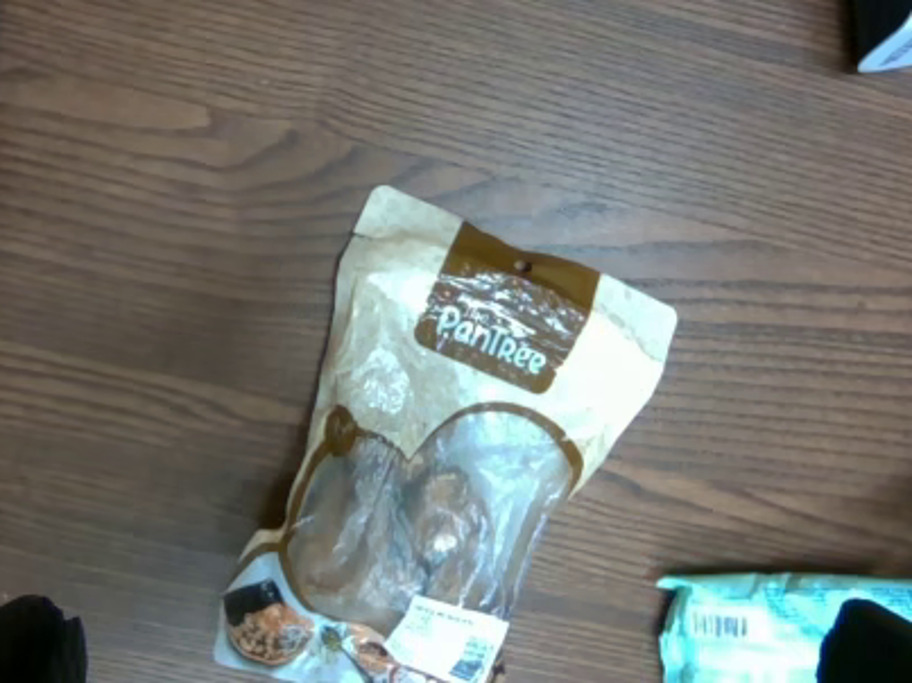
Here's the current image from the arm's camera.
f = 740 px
Question: From the camera's view, the space between the teal packet at pixel (x=747, y=620) and the brown snack pouch lies on which side of the teal packet at pixel (x=747, y=620), right or left?
Answer: Left

Question: If I tell a helper to swap the teal packet at pixel (x=747, y=620) with the brown snack pouch, in which direction would they carry the brown snack pouch across the image, right or left?
Answer: Right

